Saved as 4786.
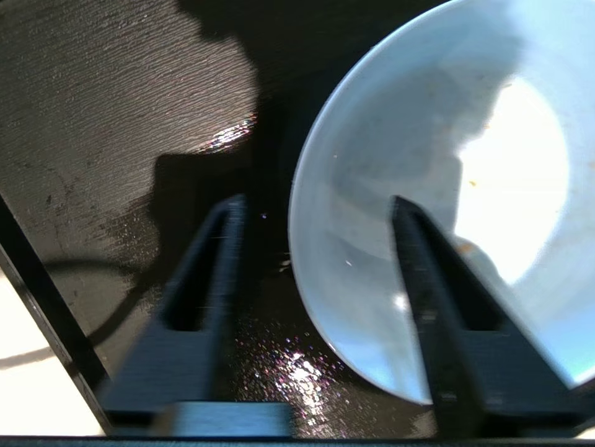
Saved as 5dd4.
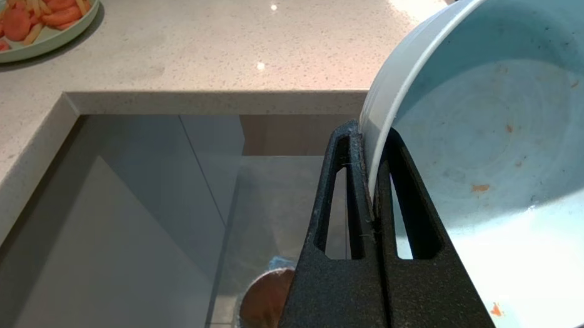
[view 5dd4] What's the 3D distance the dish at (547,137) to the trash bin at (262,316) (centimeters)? As the crow flies, the dish at (547,137) to the trash bin at (262,316) is 78.0 centimeters.
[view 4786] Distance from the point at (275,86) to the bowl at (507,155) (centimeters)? From the bowl at (507,155) to the point at (275,86) it is 7.9 centimeters.
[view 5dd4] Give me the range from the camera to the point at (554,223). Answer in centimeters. The point at (554,223) has a depth from the camera of 19.1 centimeters.
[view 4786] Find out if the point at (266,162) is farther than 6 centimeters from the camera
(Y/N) Y
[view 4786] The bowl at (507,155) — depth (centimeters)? The bowl at (507,155) has a depth from the camera of 12.3 centimeters.
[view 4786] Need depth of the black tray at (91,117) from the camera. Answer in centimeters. From the lens, the black tray at (91,117) is about 14.0 centimeters away.
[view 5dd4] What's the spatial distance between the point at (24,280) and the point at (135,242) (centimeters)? The actual distance between the point at (24,280) and the point at (135,242) is close to 21.9 centimeters.
